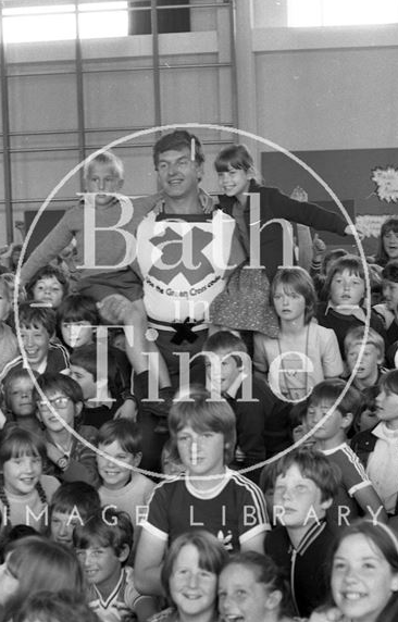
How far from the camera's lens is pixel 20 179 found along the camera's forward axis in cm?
927

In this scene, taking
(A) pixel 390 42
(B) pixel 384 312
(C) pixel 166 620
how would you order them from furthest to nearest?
1. (A) pixel 390 42
2. (B) pixel 384 312
3. (C) pixel 166 620

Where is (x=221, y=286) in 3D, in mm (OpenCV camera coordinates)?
(79, -87, 3822)

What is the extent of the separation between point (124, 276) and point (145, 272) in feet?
0.79

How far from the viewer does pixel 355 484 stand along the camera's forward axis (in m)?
3.16

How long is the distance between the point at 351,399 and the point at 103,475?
82 centimetres

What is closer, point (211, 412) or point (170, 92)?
point (211, 412)

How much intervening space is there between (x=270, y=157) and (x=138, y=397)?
5500mm

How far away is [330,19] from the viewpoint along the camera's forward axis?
8.98 m

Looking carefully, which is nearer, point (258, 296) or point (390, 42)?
point (258, 296)

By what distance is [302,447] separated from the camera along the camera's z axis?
332 centimetres

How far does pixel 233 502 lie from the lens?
2878 millimetres

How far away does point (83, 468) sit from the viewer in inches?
135

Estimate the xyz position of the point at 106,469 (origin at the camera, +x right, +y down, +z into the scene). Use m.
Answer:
(-0.29, 0.49, 3.30)

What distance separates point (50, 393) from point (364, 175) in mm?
5846

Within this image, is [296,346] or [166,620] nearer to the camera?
[166,620]

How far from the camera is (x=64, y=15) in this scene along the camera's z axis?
9.24m

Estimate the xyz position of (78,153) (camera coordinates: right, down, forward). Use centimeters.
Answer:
(-103, -135, 924)

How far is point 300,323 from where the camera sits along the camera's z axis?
390cm

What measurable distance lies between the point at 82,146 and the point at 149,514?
6.58 m

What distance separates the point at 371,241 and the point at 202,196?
16.7 feet

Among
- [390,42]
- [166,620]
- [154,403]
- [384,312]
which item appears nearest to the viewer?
[166,620]

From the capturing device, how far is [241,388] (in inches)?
142
